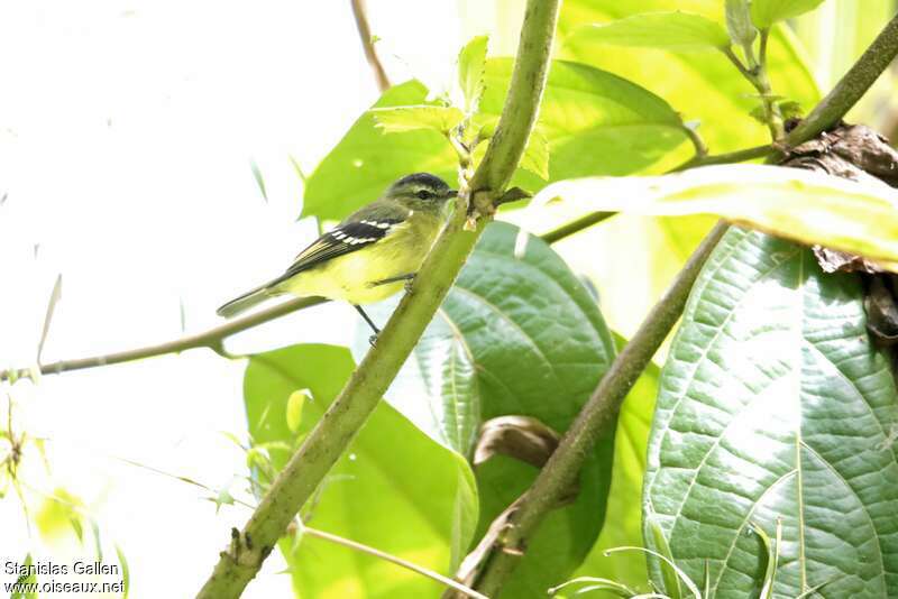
The width across the small bird at (364, 249) works out to 3.7 cm.
The true length of the small bird at (364, 249), not its pixel size, is 11.0 cm.
